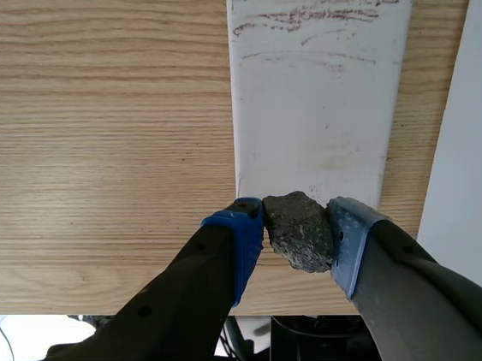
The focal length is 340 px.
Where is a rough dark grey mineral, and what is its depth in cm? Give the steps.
Pixel: (296, 221)
Endpoints: (292, 193), (305, 270)
Size in the image = √((305 − 292)² + (270 − 193)²) = 78 px
Actual size ≈ 3.0 cm
Distance from the camera = focal length × actual size / size in the image = 340 × 3.0 / 78 = 13.1 cm
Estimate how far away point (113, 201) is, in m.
0.155
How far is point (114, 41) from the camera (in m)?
0.123
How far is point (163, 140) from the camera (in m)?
0.141
